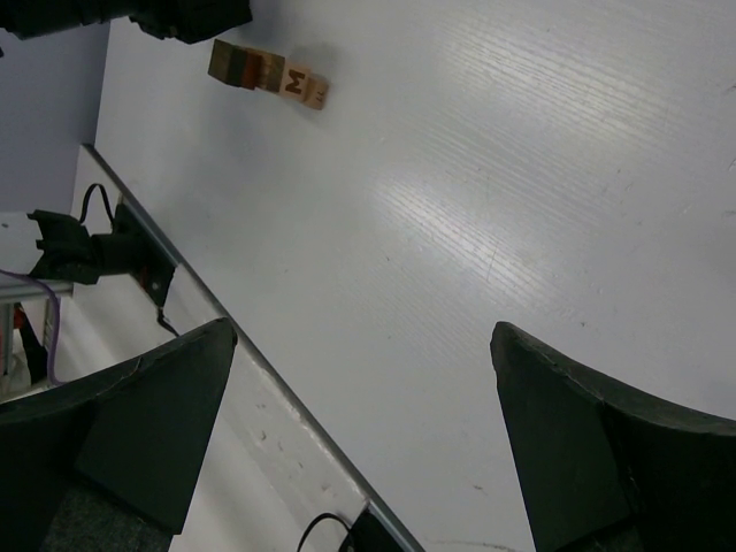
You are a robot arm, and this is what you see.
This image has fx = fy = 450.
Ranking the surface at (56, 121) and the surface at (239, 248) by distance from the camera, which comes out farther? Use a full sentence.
Depth comparison of the surface at (56, 121) and the surface at (239, 248): the farther is the surface at (56, 121).

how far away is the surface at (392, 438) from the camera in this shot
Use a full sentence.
In camera coordinates, the surface at (392, 438) has a depth of 402 millimeters.

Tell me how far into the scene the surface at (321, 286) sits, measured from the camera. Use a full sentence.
The range from the camera to the surface at (321, 286) is 444 millimeters.

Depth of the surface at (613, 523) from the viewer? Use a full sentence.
Looking through the camera, the surface at (613, 523) is about 73 millimeters away.

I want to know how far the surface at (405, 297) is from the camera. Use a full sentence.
In this image, the depth of the surface at (405, 297) is roughly 379 millimeters.

